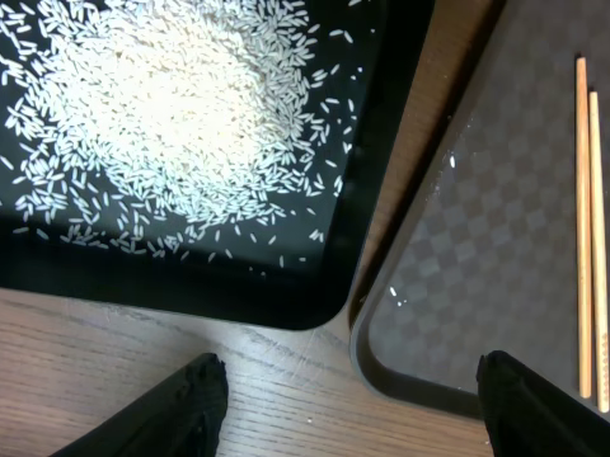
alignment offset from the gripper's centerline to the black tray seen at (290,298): left by 1.3 inches; down by 2.6 inches
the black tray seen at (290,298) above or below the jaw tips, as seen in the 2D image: above
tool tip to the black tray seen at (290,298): 5.6 inches
